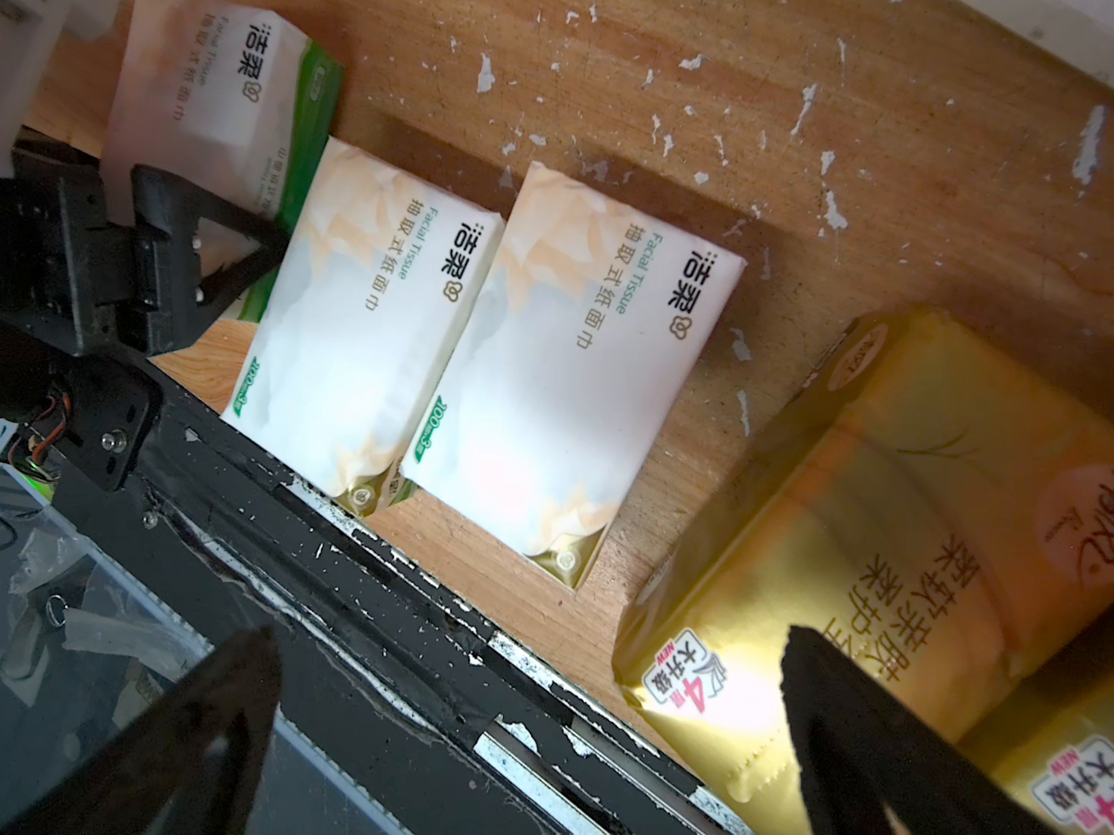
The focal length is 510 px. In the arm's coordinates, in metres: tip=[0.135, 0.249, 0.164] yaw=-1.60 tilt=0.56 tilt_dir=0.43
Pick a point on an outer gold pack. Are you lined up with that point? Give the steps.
Outer gold pack: pixel (938, 517)
Going straight down, the gripper lands at: (609, 522)
Offset right in the image ≈ 0.096 m
Offset up in the image ≈ 0.014 m
Image right, in the arm's axes = (cos(yaw), sin(yaw)) = (cos(-1.60), sin(-1.60)) = (-0.029, -1.000)
Image up, in the arm's axes = (-sin(yaw), cos(yaw)) = (1.000, -0.029)
Move = offset right × image right + offset up × image up = 0.096 × (-0.029, -1.000) + 0.014 × (1.000, -0.029) = (0.011, -0.096) m
New position = tip + move = (0.135, 0.249) + (0.011, -0.096) = (0.146, 0.153) m
Distance to move = √(0.011² + (-0.096)²) = 0.097 m
Lined up (within 0.02 m)? 0.097 ≥ 0.02, so no
